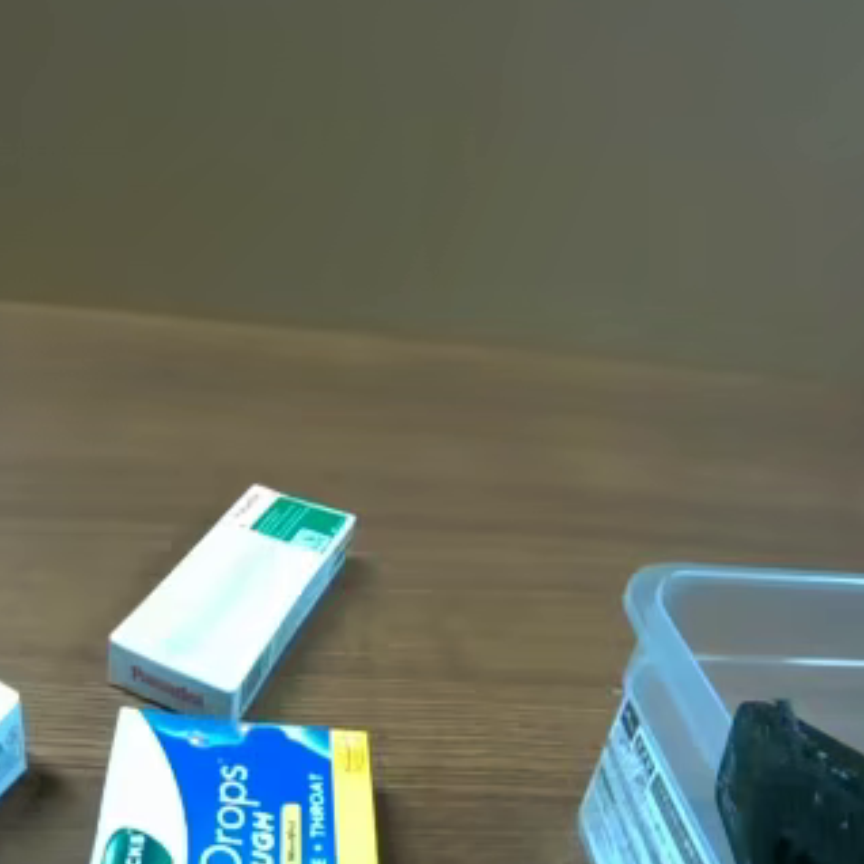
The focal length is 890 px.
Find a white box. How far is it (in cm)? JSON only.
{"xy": [196, 648], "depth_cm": 30.5}
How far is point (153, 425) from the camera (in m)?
0.482
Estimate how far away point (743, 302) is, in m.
0.632
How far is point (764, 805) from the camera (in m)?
0.086
